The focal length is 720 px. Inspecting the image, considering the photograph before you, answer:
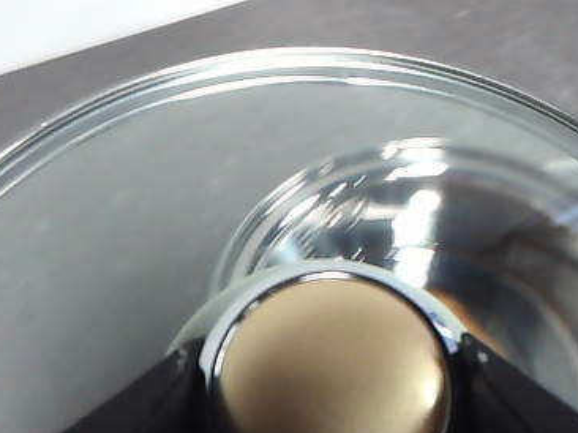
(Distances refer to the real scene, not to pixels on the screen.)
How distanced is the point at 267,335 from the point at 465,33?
26.35 inches

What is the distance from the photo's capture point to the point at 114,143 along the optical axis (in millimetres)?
219

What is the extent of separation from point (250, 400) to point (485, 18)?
27.63 inches

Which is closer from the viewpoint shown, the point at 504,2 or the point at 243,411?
the point at 243,411

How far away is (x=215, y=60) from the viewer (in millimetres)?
212

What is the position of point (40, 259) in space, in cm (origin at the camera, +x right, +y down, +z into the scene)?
(-7.3, 1.3, 21.6)

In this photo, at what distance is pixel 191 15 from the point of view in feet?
2.540

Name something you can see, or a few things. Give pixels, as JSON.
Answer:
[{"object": "domed glass lid", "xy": [52, 310]}]

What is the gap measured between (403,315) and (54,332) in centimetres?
13.3

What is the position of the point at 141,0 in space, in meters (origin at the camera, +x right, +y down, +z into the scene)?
(-0.149, -0.219, 0.739)

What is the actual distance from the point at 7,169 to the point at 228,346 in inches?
4.05

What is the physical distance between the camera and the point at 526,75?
67.5 cm

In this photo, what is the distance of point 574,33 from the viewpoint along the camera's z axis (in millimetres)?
709

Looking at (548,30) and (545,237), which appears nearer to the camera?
(545,237)

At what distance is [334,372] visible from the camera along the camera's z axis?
0.362 feet

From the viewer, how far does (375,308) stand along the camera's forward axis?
0.115m

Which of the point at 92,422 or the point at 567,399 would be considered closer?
the point at 92,422

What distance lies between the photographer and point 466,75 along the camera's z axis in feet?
0.692
